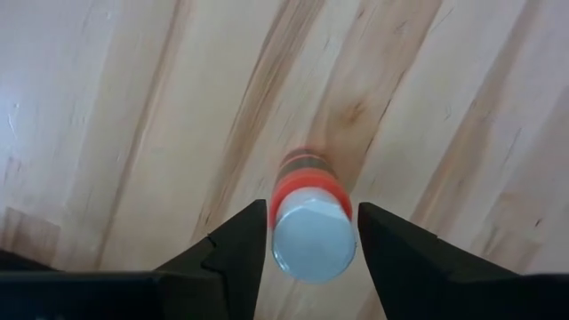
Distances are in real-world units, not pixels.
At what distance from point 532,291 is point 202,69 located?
17.5 cm

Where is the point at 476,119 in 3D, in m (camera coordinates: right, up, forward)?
(0.116, 0.027, 0.175)

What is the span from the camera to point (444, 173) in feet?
0.60

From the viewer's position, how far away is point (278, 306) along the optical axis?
0.21 m

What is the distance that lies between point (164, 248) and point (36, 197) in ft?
0.30

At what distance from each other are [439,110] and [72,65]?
226 mm

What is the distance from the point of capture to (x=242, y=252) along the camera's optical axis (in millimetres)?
70

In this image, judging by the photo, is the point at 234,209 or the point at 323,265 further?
the point at 234,209

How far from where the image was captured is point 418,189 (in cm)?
18.5

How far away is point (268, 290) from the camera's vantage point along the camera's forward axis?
203 millimetres

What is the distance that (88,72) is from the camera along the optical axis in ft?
0.57

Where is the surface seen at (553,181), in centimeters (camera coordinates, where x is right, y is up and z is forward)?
(17.0, -1.2, 18.2)

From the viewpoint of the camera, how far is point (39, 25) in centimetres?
17.0

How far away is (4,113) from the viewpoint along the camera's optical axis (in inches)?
7.14

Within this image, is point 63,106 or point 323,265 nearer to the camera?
point 323,265

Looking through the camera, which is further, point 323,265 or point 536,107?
point 536,107

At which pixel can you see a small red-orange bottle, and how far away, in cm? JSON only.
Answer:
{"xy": [311, 233], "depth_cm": 8.9}

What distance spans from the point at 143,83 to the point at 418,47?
0.17m
